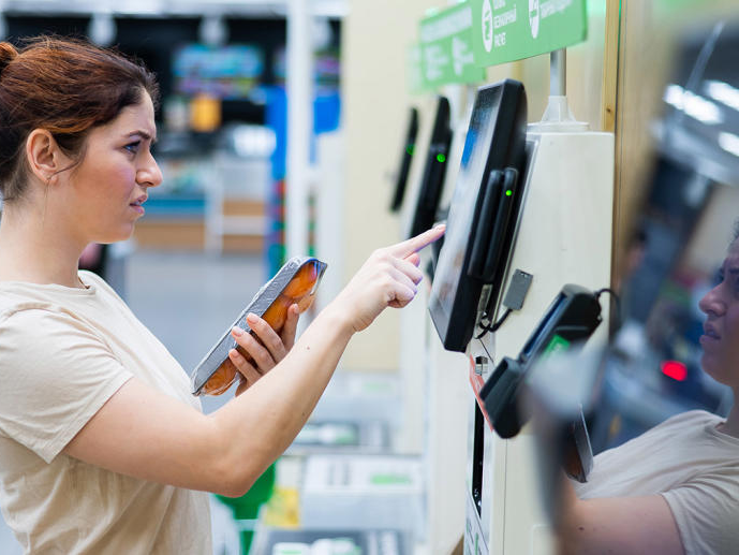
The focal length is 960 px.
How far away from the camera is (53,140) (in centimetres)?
139

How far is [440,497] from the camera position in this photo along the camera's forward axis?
7.39 feet

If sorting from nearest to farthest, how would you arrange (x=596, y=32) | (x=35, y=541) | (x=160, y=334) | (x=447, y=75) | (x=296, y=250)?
(x=35, y=541) < (x=596, y=32) < (x=447, y=75) < (x=296, y=250) < (x=160, y=334)

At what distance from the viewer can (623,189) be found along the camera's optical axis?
1.51 m

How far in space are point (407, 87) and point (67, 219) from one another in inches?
168

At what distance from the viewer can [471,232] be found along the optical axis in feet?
4.03

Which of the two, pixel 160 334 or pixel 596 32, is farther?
pixel 160 334

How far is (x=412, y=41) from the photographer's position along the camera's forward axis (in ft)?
17.7

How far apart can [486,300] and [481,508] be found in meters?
0.33

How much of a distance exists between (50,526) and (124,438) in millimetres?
241

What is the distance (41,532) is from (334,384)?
8.97 ft

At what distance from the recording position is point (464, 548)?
5.24 feet

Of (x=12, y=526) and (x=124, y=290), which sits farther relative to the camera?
(x=124, y=290)

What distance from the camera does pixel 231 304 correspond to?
9875mm

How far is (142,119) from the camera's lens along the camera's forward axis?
1452 millimetres

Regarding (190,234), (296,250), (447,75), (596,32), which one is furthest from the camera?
(190,234)

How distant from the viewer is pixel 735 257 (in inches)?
41.7

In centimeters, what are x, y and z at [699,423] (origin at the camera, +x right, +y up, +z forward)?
(38, -17, 112)

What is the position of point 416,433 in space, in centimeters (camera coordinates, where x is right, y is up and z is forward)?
(16, -52, 320)

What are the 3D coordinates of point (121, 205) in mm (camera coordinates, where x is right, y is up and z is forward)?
(-369, 107, 1430)

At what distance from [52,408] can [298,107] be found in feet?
12.3

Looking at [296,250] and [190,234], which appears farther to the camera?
[190,234]

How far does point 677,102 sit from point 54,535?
1069 mm
